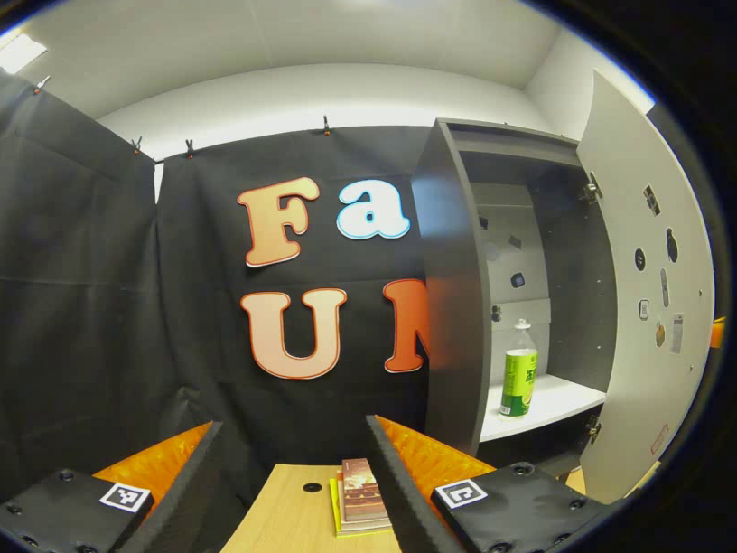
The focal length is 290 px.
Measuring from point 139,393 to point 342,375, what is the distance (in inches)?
25.71

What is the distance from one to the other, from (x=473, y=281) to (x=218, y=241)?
2.809 ft

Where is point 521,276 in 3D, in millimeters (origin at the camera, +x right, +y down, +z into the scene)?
(454, -8, 764)

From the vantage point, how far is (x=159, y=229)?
2.817 feet

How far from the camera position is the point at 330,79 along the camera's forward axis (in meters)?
1.575

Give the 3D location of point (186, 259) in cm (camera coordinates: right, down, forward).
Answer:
(-65.1, -7.8, 89.4)

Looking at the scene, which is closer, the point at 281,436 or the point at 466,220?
the point at 466,220

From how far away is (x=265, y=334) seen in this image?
88.0cm

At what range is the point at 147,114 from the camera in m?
1.379

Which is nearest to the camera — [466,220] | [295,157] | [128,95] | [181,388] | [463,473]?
[463,473]

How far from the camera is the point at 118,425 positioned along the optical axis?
0.451 meters

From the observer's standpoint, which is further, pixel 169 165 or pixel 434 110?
pixel 434 110

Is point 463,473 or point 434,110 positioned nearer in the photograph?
point 463,473

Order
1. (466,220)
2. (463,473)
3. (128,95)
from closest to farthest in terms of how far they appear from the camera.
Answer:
(463,473) → (466,220) → (128,95)

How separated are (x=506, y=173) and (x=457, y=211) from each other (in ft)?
1.069

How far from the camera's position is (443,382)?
25.22 inches

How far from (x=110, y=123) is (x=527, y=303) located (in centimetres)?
298.6

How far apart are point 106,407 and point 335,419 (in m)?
0.717

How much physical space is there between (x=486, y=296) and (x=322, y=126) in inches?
42.58

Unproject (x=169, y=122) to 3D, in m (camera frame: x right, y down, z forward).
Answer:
(-1.259, -1.268, 1.374)

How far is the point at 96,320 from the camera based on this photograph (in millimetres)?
484

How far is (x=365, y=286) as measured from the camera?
0.918 m

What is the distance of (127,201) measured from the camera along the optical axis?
69.0 cm
